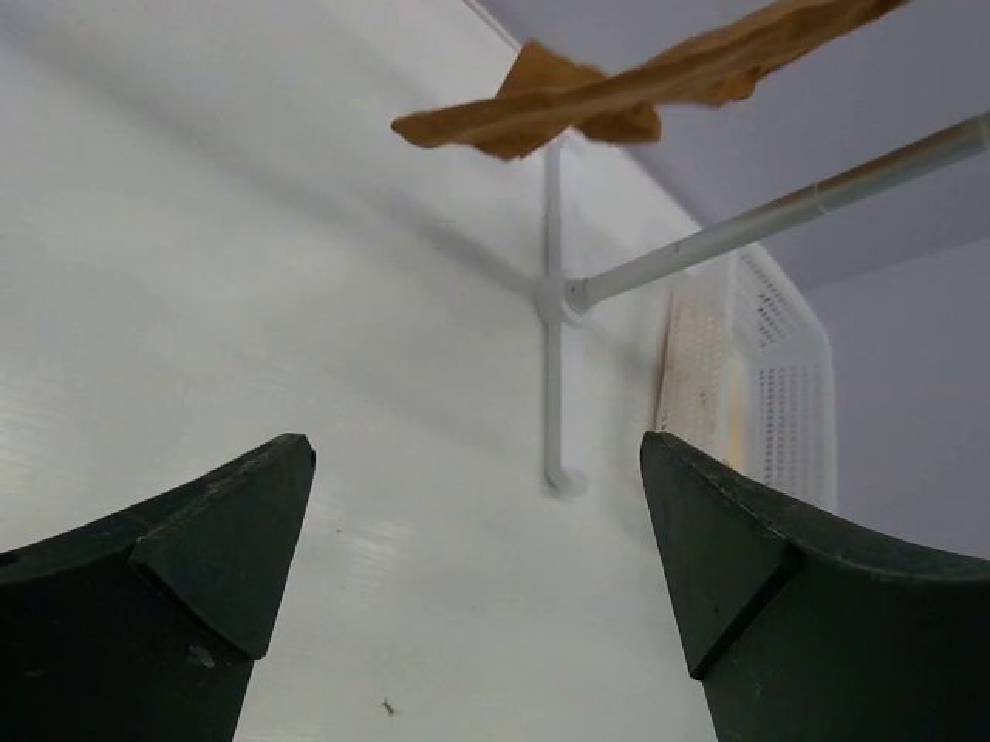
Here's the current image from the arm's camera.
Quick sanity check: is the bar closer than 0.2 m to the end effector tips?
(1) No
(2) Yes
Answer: 1
